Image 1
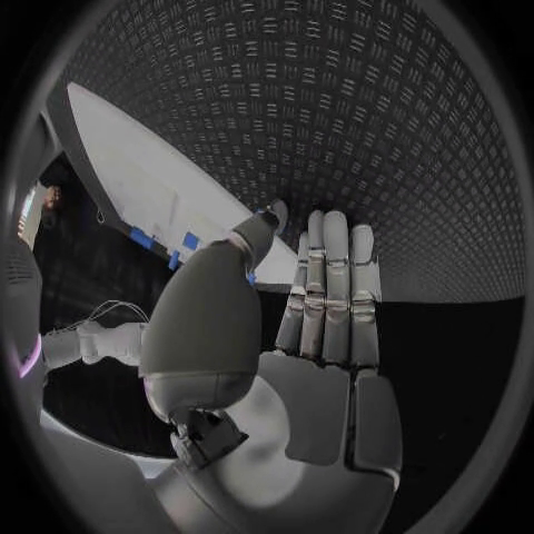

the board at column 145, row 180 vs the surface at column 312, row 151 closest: The surface at column 312, row 151
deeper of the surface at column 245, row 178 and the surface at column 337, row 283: The surface at column 245, row 178
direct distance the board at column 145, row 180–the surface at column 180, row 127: 4 in
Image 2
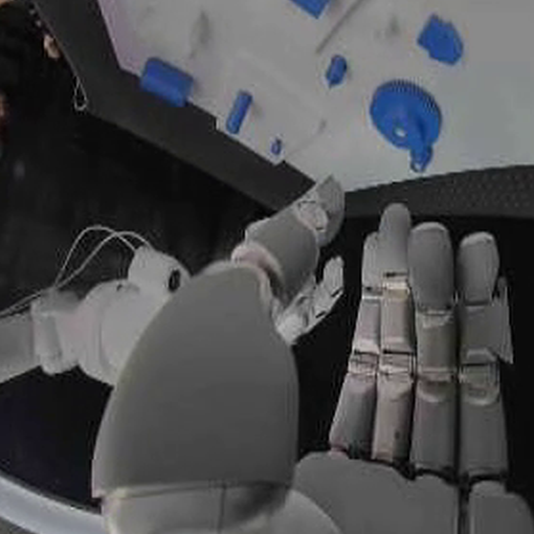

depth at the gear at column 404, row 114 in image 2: 7 in
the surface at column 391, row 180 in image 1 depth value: 3 in
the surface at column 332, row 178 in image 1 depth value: 3 in
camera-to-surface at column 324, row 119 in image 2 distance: 10 in
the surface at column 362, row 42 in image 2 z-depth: 6 in
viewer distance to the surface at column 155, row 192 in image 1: 6 in
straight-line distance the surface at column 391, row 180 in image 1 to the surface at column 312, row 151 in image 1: 2 in
